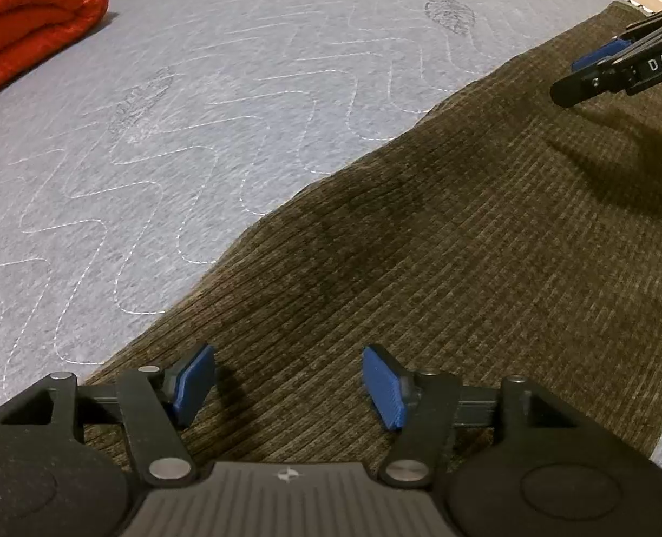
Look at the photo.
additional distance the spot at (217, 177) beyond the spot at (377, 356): 17.7 cm.
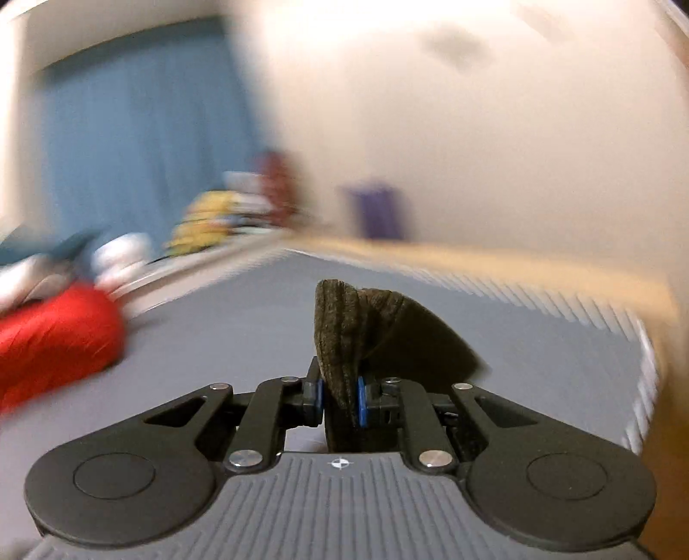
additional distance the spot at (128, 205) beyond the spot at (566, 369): 141.2 cm.
